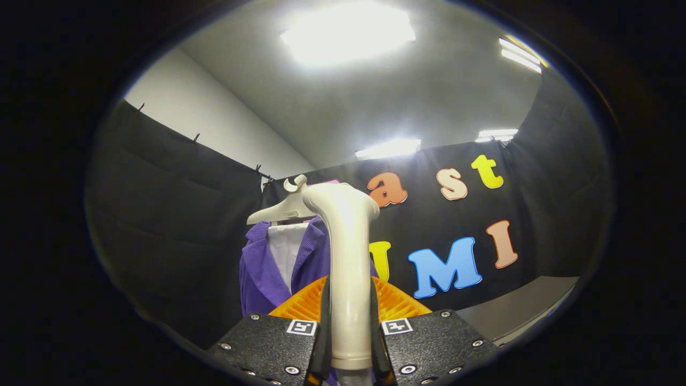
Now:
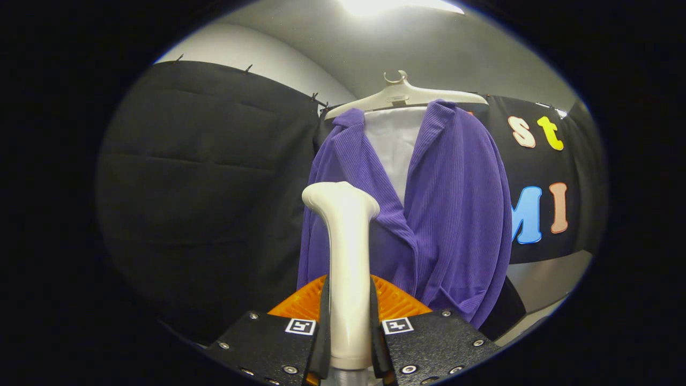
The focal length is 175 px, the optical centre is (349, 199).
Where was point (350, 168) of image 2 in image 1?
[255, 273]
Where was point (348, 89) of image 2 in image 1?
[297, 151]
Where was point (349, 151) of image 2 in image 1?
[253, 261]
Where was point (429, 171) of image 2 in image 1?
[308, 279]
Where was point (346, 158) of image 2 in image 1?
[251, 266]
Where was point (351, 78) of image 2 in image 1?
[300, 140]
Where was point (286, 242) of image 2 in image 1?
[241, 309]
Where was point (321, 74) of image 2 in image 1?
[271, 138]
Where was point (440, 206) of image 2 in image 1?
hidden
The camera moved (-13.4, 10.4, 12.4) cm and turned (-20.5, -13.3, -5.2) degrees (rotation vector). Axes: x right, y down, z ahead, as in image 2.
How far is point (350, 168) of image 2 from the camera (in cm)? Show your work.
Same point in image 1: (255, 273)
Lens distortion: too large to triangulate
Estimated depth ≈ 26.5 cm
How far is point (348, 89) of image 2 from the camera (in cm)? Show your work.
Same point in image 1: (297, 151)
Lens distortion: too large to triangulate
Estimated depth ≈ 252.4 cm
